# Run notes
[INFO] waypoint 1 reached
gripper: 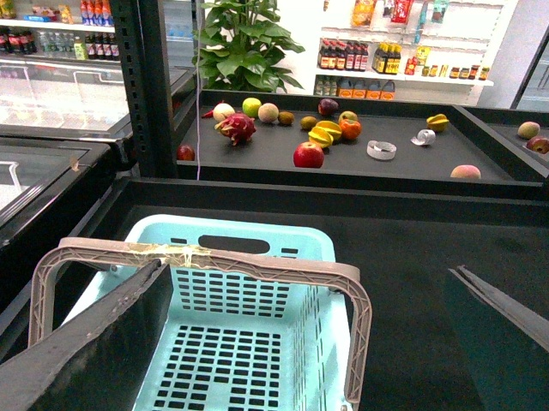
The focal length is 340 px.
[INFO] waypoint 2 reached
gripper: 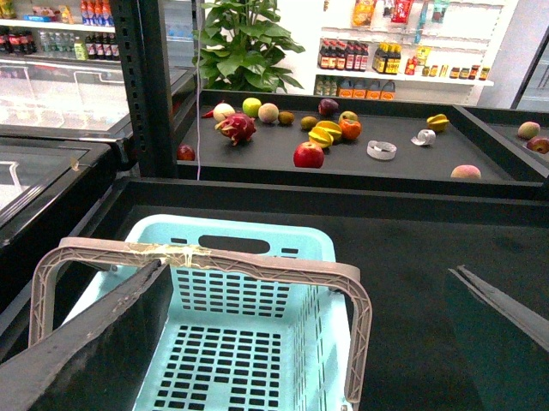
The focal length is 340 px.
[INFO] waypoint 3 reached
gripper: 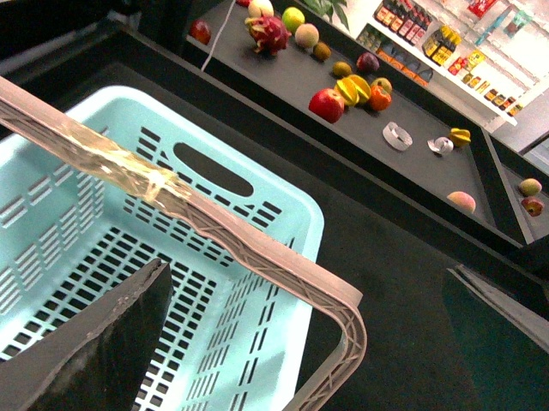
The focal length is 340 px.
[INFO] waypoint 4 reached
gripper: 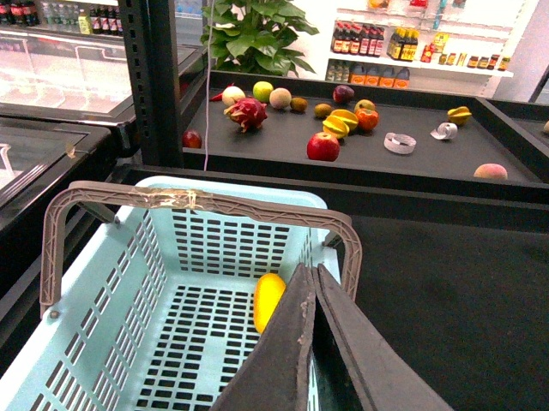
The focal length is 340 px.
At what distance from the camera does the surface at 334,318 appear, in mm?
Approximately 74 millimeters
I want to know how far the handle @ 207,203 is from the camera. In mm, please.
Approximately 292 millimeters
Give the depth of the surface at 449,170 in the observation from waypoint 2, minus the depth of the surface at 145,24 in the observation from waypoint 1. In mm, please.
467 millimeters
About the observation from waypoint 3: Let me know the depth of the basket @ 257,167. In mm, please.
Approximately 408 millimeters
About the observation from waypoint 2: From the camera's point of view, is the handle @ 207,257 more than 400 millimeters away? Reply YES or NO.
NO
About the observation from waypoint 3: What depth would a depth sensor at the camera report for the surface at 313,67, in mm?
Approximately 1172 millimeters
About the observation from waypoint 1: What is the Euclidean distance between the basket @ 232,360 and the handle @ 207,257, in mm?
Approximately 328 millimeters
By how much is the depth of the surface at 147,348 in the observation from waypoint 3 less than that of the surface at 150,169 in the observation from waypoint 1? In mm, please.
763 millimeters
